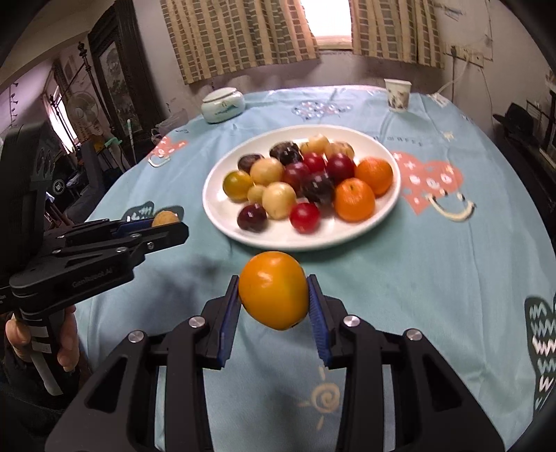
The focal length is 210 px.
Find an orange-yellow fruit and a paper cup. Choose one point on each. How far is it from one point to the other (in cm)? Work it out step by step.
Orange-yellow fruit: pixel (274, 290), depth ≈ 9.9 cm
Paper cup: pixel (397, 94), depth ≈ 38.4 cm
Gap in the image plane ≈ 46.3 cm
Depth gap = 38.4 - 9.9 = 28.5 cm
Straight-line distance = √(gap in the image plane² + depth gap²) = √(46.3² + 28.5²) = 54.4 cm
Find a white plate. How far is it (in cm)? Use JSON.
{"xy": [215, 205], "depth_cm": 26.0}
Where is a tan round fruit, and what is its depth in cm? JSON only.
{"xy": [164, 218], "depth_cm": 16.2}
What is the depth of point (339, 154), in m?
0.243
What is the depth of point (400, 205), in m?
0.227
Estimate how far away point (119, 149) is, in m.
1.569
